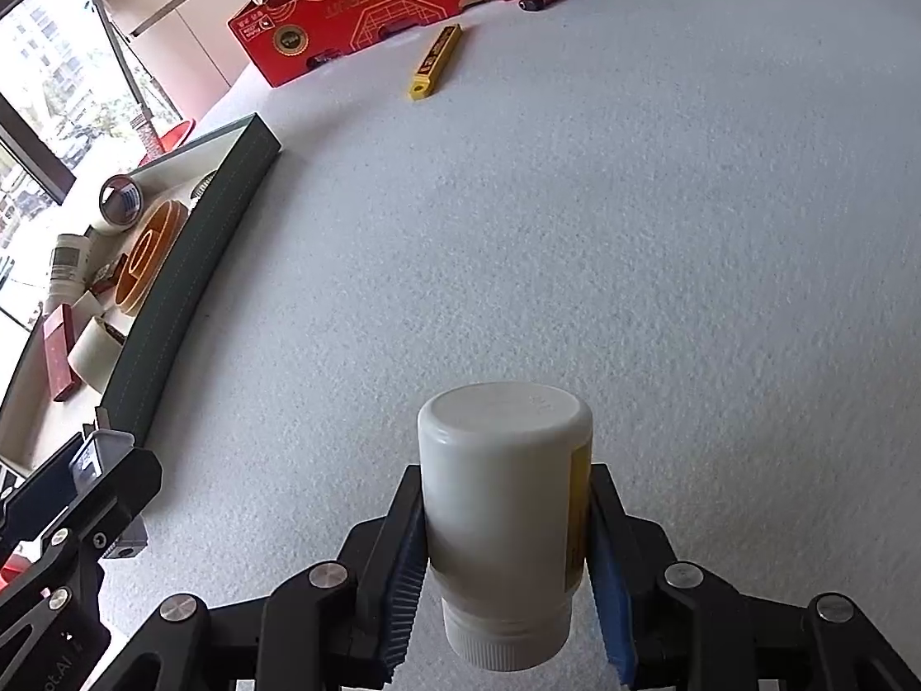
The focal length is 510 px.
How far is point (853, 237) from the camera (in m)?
0.169
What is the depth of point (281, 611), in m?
0.064
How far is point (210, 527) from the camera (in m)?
0.187
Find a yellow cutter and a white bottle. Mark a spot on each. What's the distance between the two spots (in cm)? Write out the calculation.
Yellow cutter: at (426, 76), depth ~ 30.5 cm
White bottle: at (503, 452), depth ~ 8.5 cm
Gap across the image ~ 20.8 cm
Depth gap = 30.5 - 8.5 = 22.0 cm
Total distance = sqrt(gap across the image**2 + depth gap**2) = sqrt(20.8**2 + 22.0**2) = 30.3 cm
